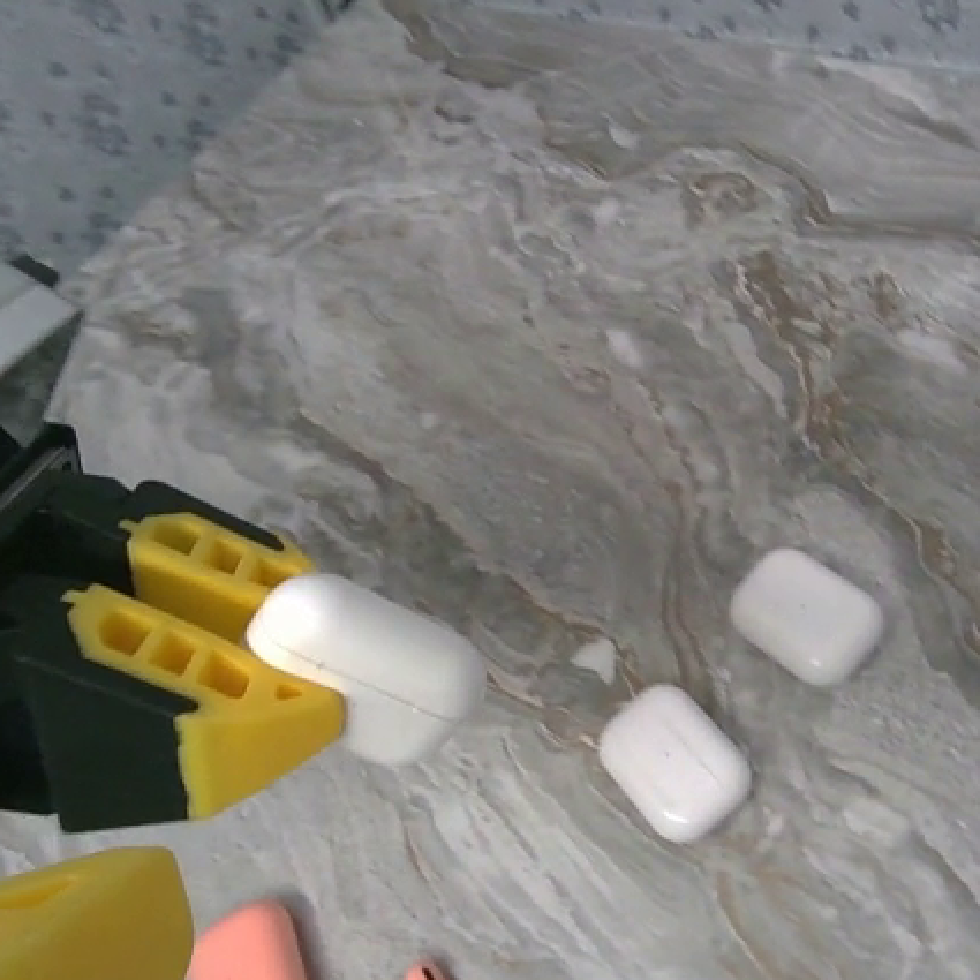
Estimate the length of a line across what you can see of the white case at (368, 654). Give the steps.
Physical span ≈ 5.4 cm
Edges: (294, 578), (447, 735)
Apparent span = √((447 - 294)² + (735 - 578)²) = 219 px
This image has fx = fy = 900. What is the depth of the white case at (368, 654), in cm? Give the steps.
Depth = focal length · physical span / apparent span = 900 · 5.4 / 219 = 22.2 cm
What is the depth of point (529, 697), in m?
0.399
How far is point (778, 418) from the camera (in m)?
0.440
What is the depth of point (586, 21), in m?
0.656
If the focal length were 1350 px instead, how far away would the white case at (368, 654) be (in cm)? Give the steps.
Depth = focal length · physical span / apparent span = 1350 · 5.4 / 219 = 33.3 cm
